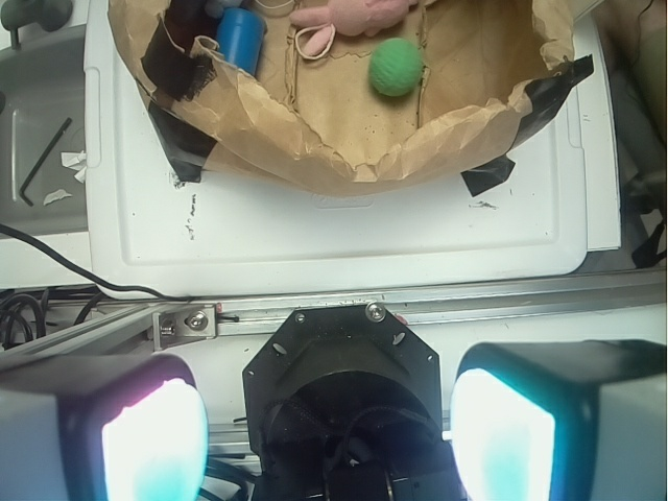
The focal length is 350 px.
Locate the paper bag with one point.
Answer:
(313, 157)

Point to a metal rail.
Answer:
[470,296]

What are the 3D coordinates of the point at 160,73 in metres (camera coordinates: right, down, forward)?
(-0.072, -0.084, 0.153)

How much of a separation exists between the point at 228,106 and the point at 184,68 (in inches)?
1.05

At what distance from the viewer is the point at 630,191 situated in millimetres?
284

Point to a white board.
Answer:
[313,235]

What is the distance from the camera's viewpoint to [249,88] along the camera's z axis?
0.145 meters

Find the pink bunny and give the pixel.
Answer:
(354, 14)

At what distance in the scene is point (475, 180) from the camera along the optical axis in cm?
27.4

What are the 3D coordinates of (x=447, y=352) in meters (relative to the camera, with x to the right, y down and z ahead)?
(0.111, 0.083, 0.291)

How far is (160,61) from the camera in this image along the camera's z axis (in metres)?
0.150

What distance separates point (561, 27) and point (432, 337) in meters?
0.230

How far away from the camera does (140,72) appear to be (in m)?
0.157

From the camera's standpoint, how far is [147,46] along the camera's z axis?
151mm

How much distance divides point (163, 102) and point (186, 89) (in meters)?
0.017

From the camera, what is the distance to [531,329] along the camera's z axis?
0.290 meters

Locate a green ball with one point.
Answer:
[396, 68]

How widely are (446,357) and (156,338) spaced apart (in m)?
0.246

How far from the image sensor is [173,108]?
0.165m
